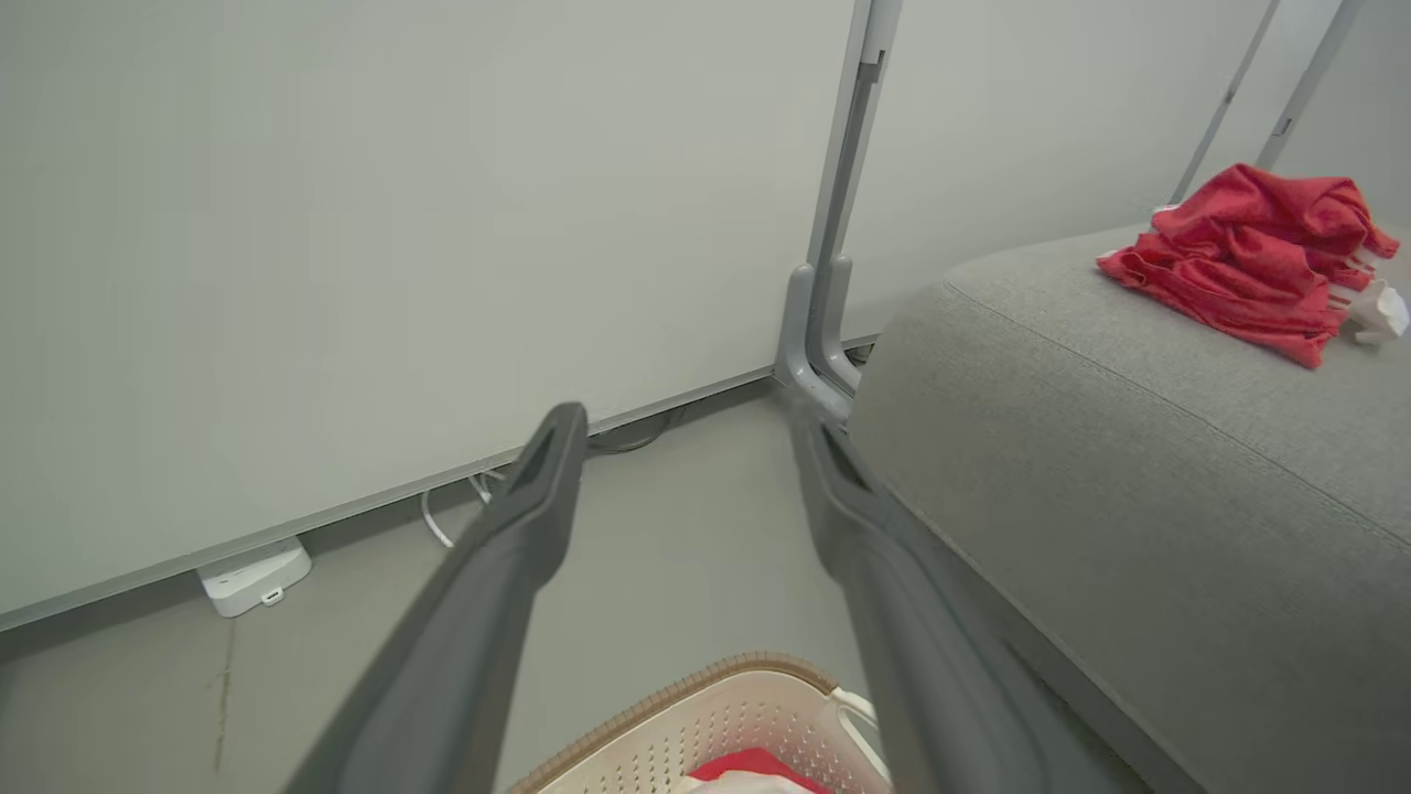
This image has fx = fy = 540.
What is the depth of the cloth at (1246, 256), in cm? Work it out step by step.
Physical span ≈ 11.9 cm
Endpoints: (1213, 327), (1284, 178)
Span in pixels = √((1284 - 1213)² + (327 - 178)²) = 165 px
Distance from the camera = focal length · physical span / span in pixels = 540 · 11.9 / 165 = 38.9 cm
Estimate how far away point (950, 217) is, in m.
0.882
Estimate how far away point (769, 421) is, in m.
0.859
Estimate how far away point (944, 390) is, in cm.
49.9
